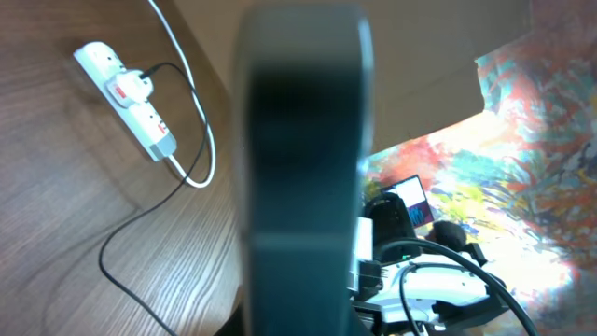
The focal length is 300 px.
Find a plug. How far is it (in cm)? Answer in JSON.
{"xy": [129, 89], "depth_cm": 45.3}
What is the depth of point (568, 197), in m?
2.650
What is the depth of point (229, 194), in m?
0.706
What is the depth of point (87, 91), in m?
0.445
